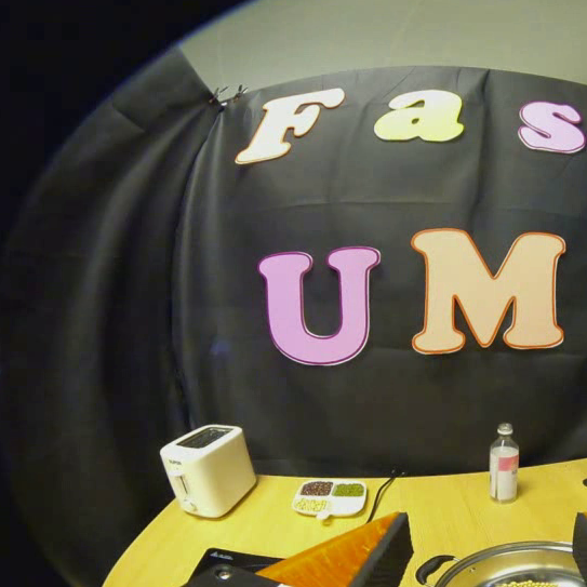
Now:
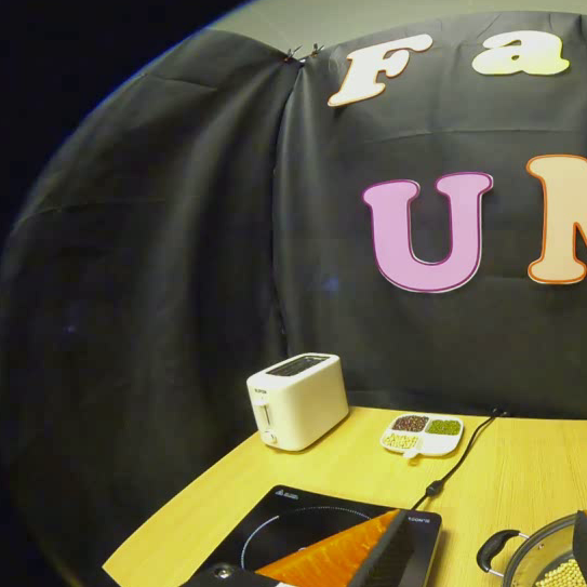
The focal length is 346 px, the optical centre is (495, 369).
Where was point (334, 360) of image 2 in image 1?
[238, 431]
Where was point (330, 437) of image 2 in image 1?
[244, 504]
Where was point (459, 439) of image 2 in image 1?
[365, 499]
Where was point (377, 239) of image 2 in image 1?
[272, 312]
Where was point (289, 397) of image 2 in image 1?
[202, 467]
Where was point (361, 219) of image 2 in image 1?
[256, 292]
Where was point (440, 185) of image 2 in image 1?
[331, 259]
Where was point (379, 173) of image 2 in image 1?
[276, 243]
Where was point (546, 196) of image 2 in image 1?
[427, 271]
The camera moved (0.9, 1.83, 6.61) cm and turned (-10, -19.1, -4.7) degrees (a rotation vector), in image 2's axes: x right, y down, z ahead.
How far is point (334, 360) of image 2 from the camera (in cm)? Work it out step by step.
In image 1: (238, 431)
Lens distortion: too large to triangulate
Estimated depth ≈ 69.7 cm
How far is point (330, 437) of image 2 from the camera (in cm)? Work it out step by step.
In image 1: (244, 504)
Lens distortion: too large to triangulate
Estimated depth ≈ 65.6 cm
